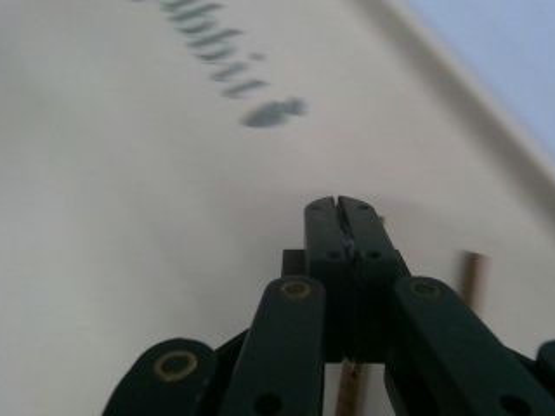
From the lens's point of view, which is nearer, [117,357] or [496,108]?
[496,108]

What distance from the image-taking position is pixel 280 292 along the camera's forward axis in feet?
0.235

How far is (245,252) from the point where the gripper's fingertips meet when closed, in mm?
31

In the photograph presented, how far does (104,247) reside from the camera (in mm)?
139

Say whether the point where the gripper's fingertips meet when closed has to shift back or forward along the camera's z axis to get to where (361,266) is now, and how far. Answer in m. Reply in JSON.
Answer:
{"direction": "back", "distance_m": 0.036}

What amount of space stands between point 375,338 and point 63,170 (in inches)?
5.12

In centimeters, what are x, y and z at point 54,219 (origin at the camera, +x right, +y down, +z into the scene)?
(-8.3, 0.4, 14.7)

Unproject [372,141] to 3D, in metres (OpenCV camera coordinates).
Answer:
(0.029, -0.021, 0.115)

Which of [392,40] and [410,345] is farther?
[392,40]

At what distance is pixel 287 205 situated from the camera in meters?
0.121

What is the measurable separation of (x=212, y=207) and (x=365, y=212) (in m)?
0.052

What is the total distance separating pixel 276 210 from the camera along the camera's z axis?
0.400 feet

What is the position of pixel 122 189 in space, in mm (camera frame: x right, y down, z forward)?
(-55, -7, 139)

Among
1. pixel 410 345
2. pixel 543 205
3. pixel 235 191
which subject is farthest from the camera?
pixel 235 191

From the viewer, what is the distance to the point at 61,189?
5.79 inches

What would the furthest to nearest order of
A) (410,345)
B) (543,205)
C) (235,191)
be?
1. (235,191)
2. (543,205)
3. (410,345)

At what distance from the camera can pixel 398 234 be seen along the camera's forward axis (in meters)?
0.110

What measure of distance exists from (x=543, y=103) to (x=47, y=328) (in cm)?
18.0

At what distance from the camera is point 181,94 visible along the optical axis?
0.448ft

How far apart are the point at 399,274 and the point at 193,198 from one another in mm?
79

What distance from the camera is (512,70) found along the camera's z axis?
10.6cm

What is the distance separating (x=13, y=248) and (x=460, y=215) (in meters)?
0.160

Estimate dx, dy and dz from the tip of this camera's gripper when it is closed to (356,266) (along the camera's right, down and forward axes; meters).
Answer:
(0.000, 0.006, -0.034)

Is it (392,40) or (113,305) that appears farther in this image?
(113,305)

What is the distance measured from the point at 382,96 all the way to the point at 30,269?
14.1cm

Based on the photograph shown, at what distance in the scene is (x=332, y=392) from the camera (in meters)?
0.093

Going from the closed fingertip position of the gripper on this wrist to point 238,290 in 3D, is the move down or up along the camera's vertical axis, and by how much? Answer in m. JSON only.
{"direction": "down", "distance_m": 0.020}
